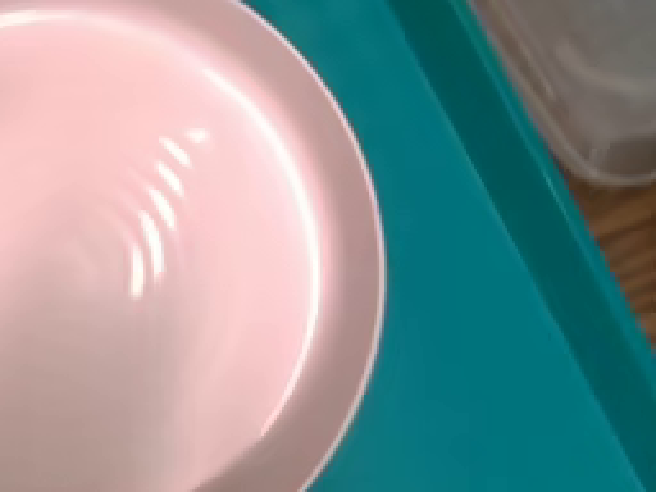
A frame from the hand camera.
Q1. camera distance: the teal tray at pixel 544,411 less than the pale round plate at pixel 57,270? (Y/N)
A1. N

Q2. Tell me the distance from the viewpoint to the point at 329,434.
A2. 23.9 cm

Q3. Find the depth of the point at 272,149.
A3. 25.2 cm

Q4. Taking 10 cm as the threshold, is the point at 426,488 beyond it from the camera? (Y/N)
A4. Y

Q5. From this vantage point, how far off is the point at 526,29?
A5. 28.4 cm

